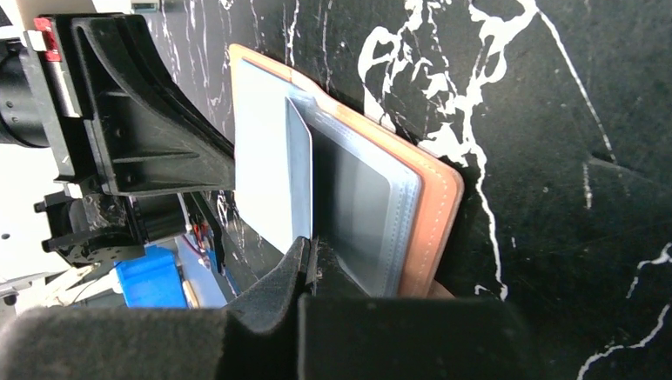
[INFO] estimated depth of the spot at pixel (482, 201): 10.1 cm
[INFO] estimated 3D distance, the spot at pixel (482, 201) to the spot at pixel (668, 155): 4.1 cm
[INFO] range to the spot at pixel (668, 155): 6.6 cm
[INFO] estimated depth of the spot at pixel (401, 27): 11.1 cm
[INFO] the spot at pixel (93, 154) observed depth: 21.6 cm
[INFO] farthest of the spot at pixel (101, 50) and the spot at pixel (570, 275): the spot at pixel (101, 50)
